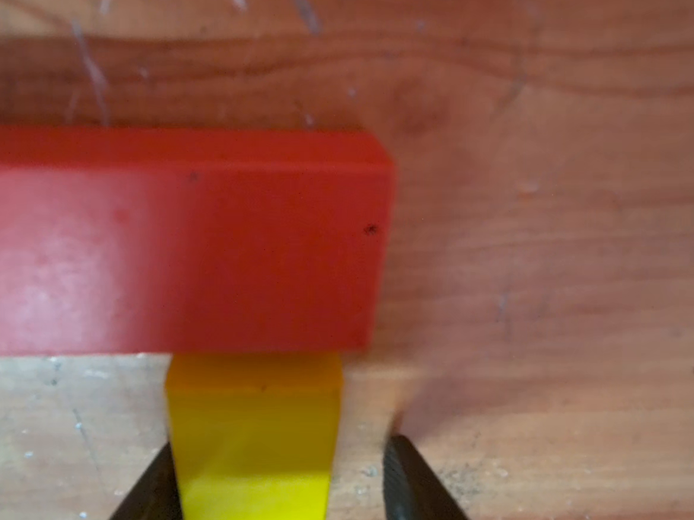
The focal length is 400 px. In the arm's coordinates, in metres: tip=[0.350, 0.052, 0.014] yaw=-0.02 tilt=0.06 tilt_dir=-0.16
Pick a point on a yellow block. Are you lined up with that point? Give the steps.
Yellow block: at (255, 477)
Where the gripper would land: (290, 461)
Offset right in the image ≈ -0.008 m
Offset up in the image ≈ 0.015 m (as if seen from straight overhead; perspective puts the point's pixel below the landing spot)
Image right, in the arm's axes = (cos(yaw), sin(yaw)) = (cos(-0.02), sin(-0.02)) = (1.000, -0.020)
Image up, in the arm's axes = (-sin(yaw), cos(yaw)) = (0.020, 1.000)
Move = offset right · image right + offset up · image up = -0.008 · (1.000, -0.020) + 0.015 · (0.020, 1.000) = (-0.008, 0.015) m
New position = tip + move = (0.350, 0.052) + (-0.008, 0.015) = (0.342, 0.067) m
Length of the move = √((-0.008)² + 0.015²) = 0.017 m
Lined up (within 0.02 m)? 0.017 < 0.02, so yes
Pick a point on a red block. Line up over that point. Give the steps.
Red block: at (161, 243)
Where the gripper would land: (290, 461)
Offset right in the image ≈ -0.019 m
Offset up in the image ≈ 0.064 m
Image right, in the arm's axes = (cos(yaw), sin(yaw)) = (cos(-0.02), sin(-0.02)) = (1.000, -0.020)
Image up, in the arm's axes = (-sin(yaw), cos(yaw)) = (0.020, 1.000)
Move = offset right · image right + offset up · image up = -0.019 · (1.000, -0.020) + 0.064 · (0.020, 1.000) = (-0.018, 0.064) m
New position = tip + move = (0.350, 0.052) + (-0.018, 0.064) = (0.332, 0.116) m
Length of the move = √((-0.018)² + 0.064²) = 0.066 m
Lined up before the move (within 0.02 m)? 0.066 ≥ 0.02, so no
